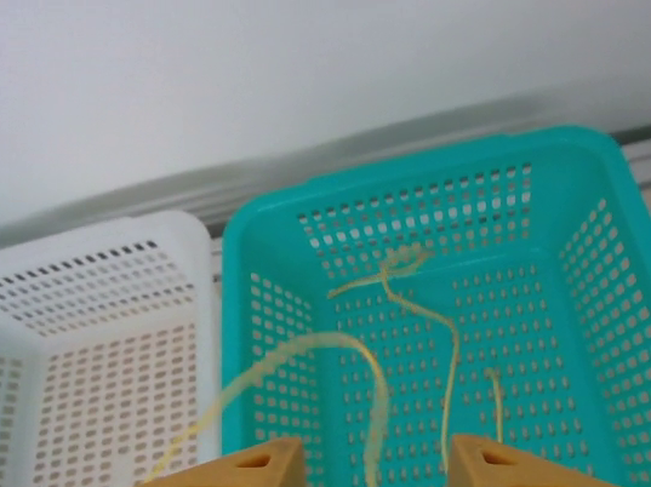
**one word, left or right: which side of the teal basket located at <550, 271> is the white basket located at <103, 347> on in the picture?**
left

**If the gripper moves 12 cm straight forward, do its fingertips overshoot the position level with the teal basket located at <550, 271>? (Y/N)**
N

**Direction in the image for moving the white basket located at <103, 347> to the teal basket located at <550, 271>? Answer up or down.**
up

